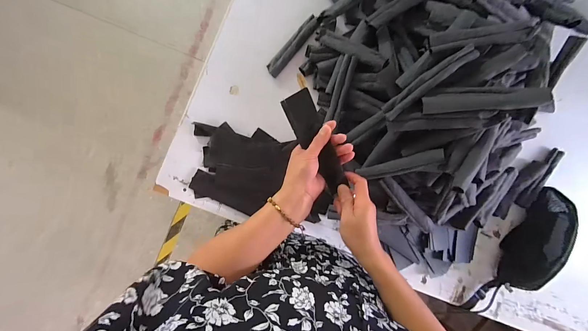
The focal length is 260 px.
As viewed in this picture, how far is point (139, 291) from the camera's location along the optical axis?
10.23 inches

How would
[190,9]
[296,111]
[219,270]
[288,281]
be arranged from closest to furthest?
[288,281] < [219,270] < [296,111] < [190,9]

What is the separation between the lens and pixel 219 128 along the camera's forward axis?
2.109 feet

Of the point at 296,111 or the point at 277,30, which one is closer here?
the point at 296,111

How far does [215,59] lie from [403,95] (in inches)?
17.75

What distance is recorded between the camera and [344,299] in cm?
29.1

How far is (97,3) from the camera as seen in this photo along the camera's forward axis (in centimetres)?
177.8

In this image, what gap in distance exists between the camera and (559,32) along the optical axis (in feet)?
1.915

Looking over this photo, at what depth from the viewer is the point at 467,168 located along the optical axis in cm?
48.5

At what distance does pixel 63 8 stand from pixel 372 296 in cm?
190.5

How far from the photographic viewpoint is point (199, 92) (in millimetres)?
653

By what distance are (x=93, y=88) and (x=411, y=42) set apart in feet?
5.463

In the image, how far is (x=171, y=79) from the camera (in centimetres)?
145.9

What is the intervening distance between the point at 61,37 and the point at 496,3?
1905 millimetres

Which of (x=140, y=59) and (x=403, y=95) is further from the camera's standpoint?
(x=140, y=59)

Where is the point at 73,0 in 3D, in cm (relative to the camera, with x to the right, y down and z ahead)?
(-142.5, -106.8, 170.5)

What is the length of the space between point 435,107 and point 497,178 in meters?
0.324

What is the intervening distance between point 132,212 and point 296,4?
1.329 metres

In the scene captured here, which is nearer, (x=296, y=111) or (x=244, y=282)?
(x=244, y=282)

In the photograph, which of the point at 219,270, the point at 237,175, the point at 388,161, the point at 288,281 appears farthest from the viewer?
the point at 237,175

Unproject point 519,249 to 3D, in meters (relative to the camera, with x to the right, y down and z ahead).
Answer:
(0.606, 0.226, 0.708)

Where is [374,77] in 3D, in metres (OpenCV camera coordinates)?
(0.183, -0.200, 0.597)

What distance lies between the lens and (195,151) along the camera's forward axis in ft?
2.125
